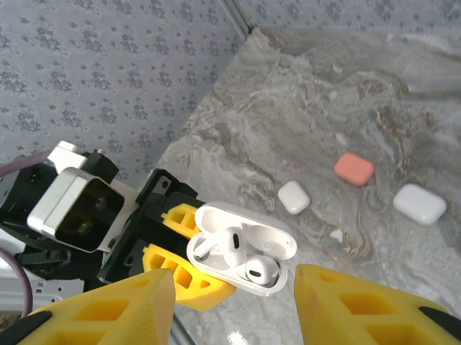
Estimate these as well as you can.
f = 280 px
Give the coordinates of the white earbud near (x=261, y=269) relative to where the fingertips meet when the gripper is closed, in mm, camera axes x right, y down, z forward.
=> (14, 15, 51)
